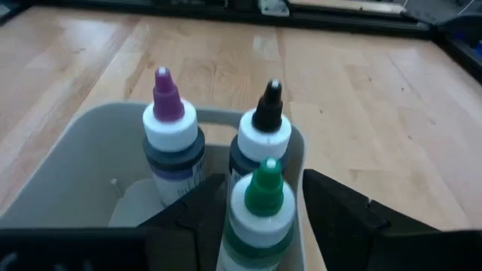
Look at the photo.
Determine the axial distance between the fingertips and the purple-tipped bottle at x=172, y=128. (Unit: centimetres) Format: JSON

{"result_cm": 1.7}

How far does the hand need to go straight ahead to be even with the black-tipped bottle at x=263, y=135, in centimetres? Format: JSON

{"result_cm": 1.6}

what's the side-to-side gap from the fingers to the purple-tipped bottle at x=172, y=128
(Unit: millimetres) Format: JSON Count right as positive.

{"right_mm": -44}

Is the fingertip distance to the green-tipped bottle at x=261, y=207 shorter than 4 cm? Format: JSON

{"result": true}

